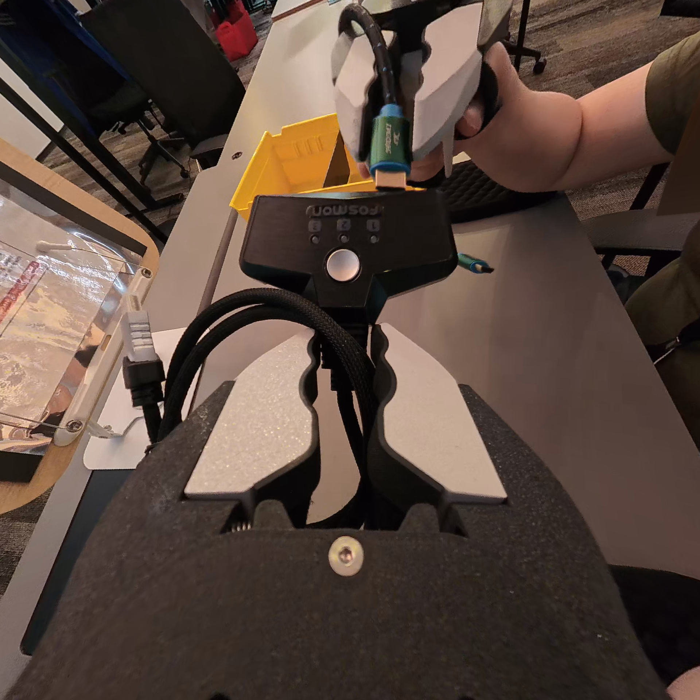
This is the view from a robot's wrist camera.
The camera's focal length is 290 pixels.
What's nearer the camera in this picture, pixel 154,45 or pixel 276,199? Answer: Should be pixel 276,199.
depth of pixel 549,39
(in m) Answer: About 1.897 m from the camera.
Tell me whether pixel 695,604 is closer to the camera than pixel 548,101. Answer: yes
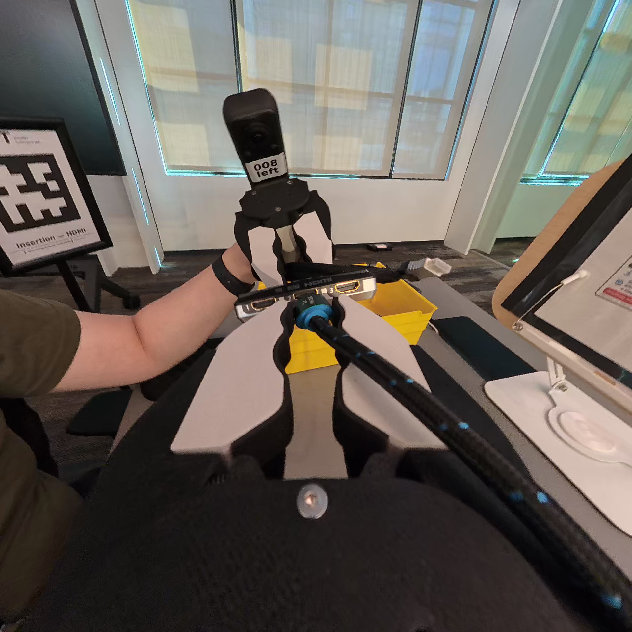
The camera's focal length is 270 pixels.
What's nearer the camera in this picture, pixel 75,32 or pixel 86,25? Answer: Should be pixel 75,32.
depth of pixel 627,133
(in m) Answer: About 3.457 m from the camera.
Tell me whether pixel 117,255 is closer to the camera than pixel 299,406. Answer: no
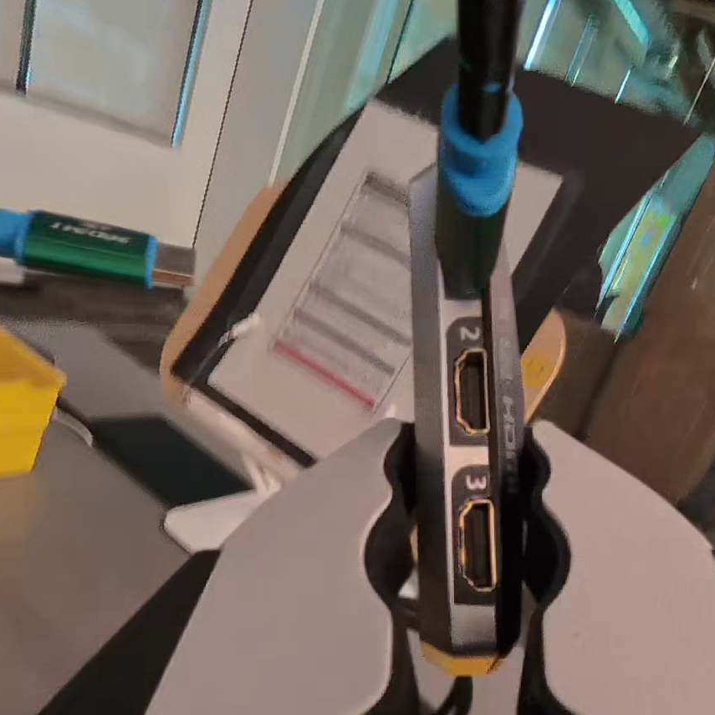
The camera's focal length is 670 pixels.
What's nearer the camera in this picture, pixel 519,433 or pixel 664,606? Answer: Should be pixel 664,606.
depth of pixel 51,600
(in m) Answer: About 0.545 m from the camera.
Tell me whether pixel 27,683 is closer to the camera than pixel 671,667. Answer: no
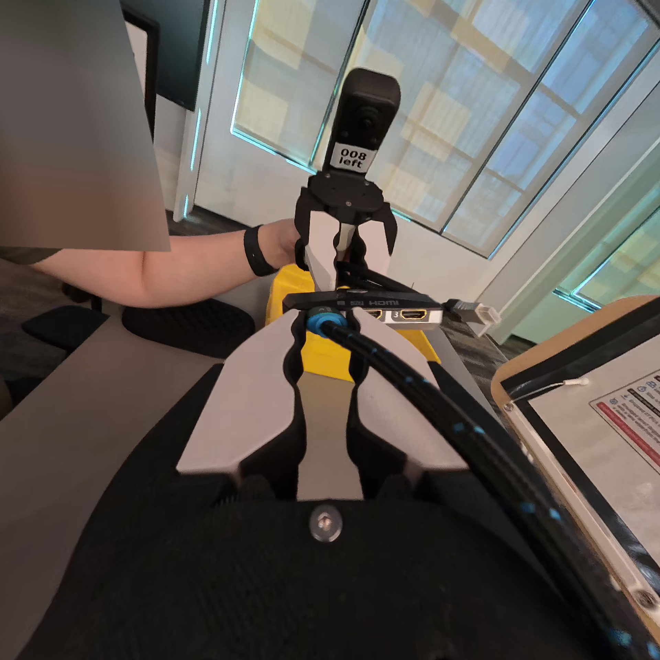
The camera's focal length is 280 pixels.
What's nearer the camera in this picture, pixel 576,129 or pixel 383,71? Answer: Should be pixel 383,71.
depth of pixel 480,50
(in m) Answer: About 2.201 m from the camera.
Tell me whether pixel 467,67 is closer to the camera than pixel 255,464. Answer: no
